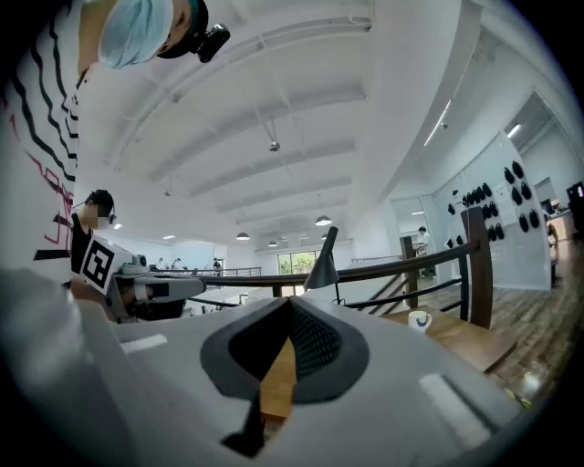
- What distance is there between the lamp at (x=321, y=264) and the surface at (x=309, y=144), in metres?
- ~3.52 metres.
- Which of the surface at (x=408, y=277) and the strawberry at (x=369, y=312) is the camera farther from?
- Not visible.
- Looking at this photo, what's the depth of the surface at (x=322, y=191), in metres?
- ~5.21 metres.
